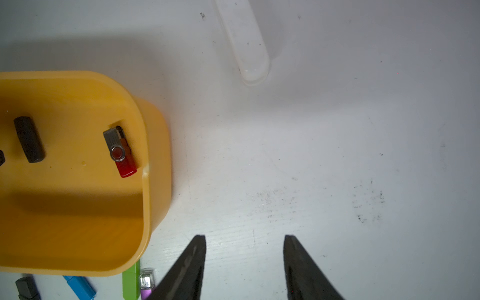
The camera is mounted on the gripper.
**Question:** What move in the plane at right angles to the fingers makes the tool tip face the white tube head-on? Answer in a sentence.
**Answer:** To line the gripper up with the white tube, it should move 0.2 cm to the right and 9.9 cm up.

**Question:** Relative to the gripper, how far over to the left or right is the red swivel drive? Answer in a sentence.
**Answer:** The TCP must translate sideways to align with the red swivel drive, by 13.6 cm to the left.

**Question:** Robot self-check: advance 7.7 cm in gripper direction; still short of the red swivel drive? (yes/no)
**Answer:** yes

**Question:** After a 20 cm push forward along its pointing axis, is the end effector still shy of the white tube? (yes/no)
**Answer:** no

